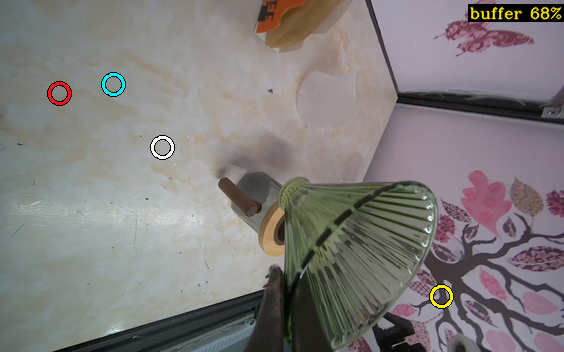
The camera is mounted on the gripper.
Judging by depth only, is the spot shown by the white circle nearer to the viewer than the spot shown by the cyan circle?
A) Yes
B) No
B)

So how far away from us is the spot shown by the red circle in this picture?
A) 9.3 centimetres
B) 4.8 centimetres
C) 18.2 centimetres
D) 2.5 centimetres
C)

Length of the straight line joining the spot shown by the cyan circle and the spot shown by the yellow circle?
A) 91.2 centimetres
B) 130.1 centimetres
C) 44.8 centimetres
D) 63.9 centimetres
A)

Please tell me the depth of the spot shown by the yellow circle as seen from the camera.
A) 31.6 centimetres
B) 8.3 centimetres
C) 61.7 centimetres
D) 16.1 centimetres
C)

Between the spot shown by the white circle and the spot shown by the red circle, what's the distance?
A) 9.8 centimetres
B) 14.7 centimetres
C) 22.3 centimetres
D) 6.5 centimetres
A)

